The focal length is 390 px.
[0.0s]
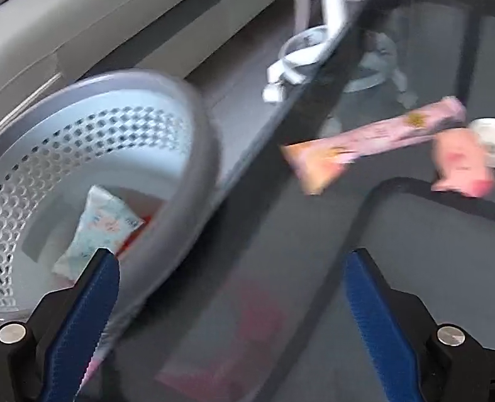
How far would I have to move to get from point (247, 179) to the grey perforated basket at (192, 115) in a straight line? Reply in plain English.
Straight-line distance, point (247, 179) to the grey perforated basket at (192, 115): 5.9 cm.

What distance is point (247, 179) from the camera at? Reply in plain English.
Measured from the camera, point (247, 179) is 26.8 cm away.

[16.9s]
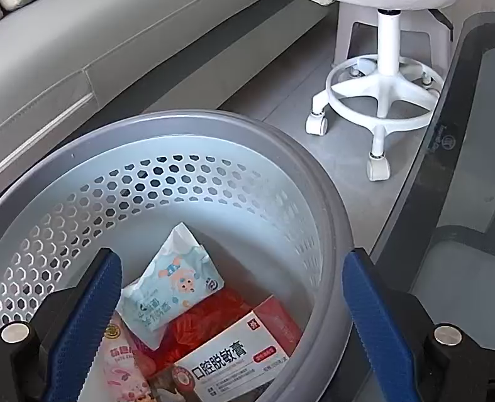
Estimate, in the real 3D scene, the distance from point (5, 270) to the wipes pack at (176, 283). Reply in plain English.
The distance from point (5, 270) to the wipes pack at (176, 283) is 15.2 cm.

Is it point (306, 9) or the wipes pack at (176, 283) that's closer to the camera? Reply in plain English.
Weighing point (306, 9) against the wipes pack at (176, 283) for camera distance, the nearer is the wipes pack at (176, 283).

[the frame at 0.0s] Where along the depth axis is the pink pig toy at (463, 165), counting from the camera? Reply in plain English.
Seen from the camera, the pink pig toy at (463, 165) lies at a depth of 20.2 cm.

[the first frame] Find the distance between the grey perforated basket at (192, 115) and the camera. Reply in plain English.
The z-distance from the camera to the grey perforated basket at (192, 115) is 26.4 cm.

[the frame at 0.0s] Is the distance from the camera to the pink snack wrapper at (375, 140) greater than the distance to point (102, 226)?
Nope

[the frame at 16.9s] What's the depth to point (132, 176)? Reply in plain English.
The camera is separated from point (132, 176) by 31.4 cm.

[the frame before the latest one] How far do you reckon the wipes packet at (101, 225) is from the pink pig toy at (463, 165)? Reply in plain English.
The straight-line distance between the wipes packet at (101, 225) and the pink pig toy at (463, 165) is 35.3 cm.

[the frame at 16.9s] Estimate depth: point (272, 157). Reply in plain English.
The depth of point (272, 157) is 24.3 cm.

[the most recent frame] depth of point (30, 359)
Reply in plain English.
Seen from the camera, point (30, 359) lies at a depth of 6.7 cm.

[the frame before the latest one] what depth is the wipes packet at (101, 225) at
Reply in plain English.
The depth of the wipes packet at (101, 225) is 40.3 cm.

